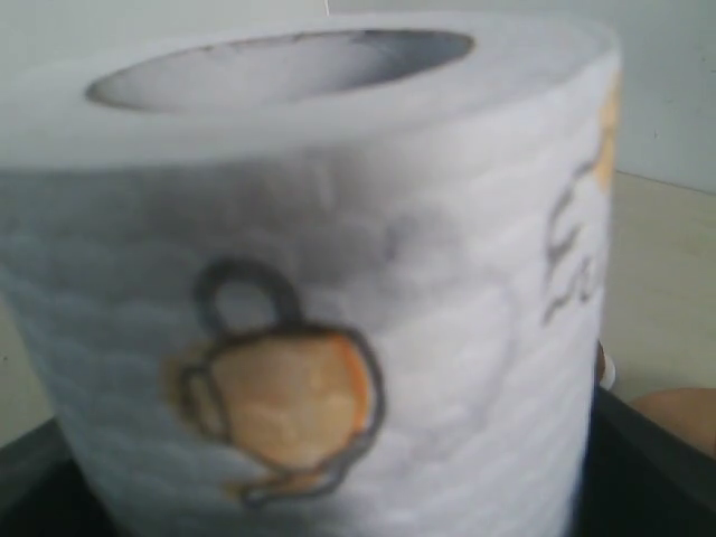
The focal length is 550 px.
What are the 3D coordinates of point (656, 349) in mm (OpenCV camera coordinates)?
(197, 68, 365)

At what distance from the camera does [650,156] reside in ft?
1.789

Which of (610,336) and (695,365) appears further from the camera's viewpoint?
(610,336)

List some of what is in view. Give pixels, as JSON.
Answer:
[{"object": "roll", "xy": [336, 280]}]

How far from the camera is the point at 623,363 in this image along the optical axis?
1.176 feet

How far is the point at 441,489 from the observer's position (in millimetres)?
62

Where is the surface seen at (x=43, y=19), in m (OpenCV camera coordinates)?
(-0.251, -0.182, 0.447)

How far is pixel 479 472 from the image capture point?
0.064 m

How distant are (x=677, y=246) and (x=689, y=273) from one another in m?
0.043

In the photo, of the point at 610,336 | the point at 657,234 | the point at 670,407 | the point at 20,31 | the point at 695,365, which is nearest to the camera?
the point at 670,407

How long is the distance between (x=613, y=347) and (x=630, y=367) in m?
0.020

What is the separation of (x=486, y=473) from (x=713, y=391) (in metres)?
0.299

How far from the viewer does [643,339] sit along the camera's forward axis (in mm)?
375

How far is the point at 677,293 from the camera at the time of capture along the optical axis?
1.354 feet

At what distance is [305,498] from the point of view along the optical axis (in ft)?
0.195

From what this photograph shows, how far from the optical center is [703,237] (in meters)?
0.474

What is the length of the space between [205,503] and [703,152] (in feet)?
1.919
